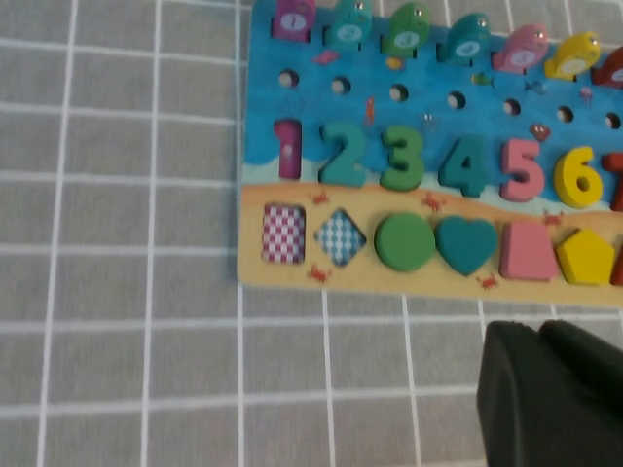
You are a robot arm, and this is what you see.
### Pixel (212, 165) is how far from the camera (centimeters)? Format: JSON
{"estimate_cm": 35.8}

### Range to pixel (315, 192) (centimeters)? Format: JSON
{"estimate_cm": 36.0}

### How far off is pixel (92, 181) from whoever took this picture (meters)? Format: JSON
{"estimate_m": 0.341}

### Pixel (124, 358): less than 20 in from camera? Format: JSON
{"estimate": true}

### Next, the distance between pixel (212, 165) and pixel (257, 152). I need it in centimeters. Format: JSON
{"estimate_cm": 2.8}

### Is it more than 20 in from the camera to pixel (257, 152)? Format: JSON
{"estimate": false}

